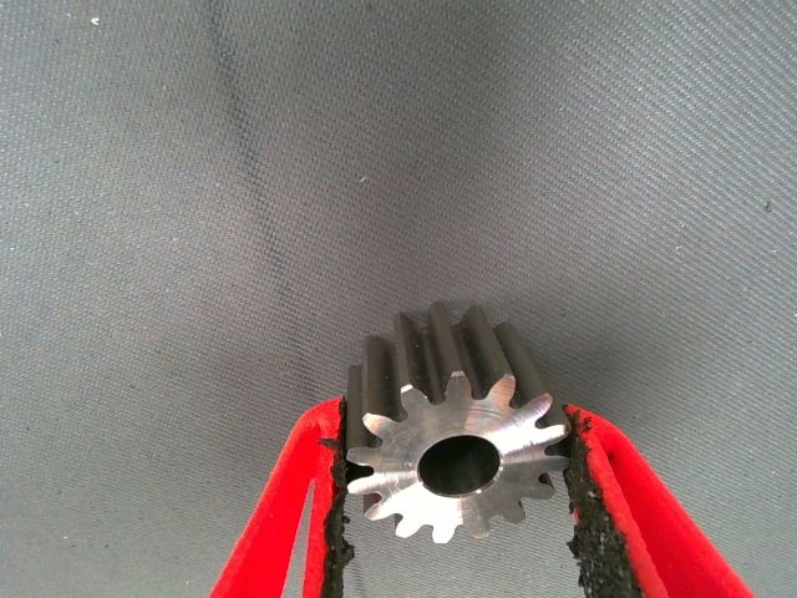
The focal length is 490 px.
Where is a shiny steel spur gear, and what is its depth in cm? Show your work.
Location: (455, 426)
Edge pixels: (346, 423), (567, 423)
Apparent size = 567 - 346 = 221 px
Actual size ≈ 3.8 cm
Distance = focal length · actual size / apparent size = 490 · 3.8 / 221 = 8.4 cm
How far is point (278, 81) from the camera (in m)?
0.079
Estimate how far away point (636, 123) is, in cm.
8.7
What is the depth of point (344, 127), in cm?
8.3
